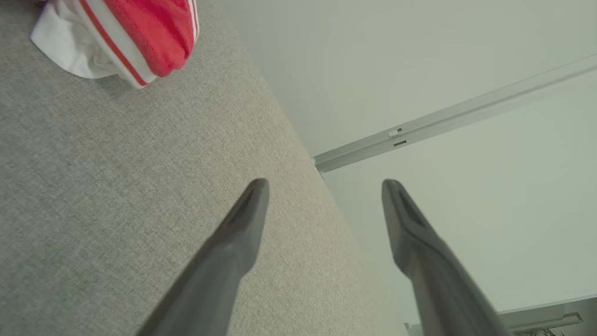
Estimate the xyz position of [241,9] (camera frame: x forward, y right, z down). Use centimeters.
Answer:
(59.8, -11.6, -32.7)

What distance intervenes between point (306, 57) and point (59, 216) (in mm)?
586

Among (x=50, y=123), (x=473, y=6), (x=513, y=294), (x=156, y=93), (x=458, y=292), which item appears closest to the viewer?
(x=458, y=292)

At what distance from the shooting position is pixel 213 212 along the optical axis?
0.207 metres

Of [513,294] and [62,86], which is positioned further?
[513,294]

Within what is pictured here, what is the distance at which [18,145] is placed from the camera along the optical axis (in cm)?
12.2

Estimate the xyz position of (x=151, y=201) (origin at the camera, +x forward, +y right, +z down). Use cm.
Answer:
(16.8, -8.4, 1.9)

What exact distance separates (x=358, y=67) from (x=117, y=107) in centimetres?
54.2

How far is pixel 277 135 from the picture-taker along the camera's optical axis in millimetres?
335

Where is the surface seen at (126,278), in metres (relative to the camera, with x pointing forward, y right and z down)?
(0.144, -0.085, 0.055)

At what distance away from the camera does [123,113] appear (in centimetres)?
17.1

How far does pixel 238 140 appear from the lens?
26.2cm

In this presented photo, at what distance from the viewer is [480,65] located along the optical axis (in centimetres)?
56.7

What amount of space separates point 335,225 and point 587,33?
615 millimetres

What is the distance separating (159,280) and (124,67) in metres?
0.114

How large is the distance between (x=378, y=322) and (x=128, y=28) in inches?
18.70

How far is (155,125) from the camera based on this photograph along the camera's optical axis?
0.616ft

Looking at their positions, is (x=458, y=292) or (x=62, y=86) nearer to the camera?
(x=458, y=292)

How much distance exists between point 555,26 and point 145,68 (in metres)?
0.705

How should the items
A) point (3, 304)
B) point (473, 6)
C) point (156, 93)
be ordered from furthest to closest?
1. point (473, 6)
2. point (156, 93)
3. point (3, 304)

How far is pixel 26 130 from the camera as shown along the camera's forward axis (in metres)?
0.126

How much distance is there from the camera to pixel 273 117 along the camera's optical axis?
343 mm

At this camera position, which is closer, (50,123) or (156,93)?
(50,123)
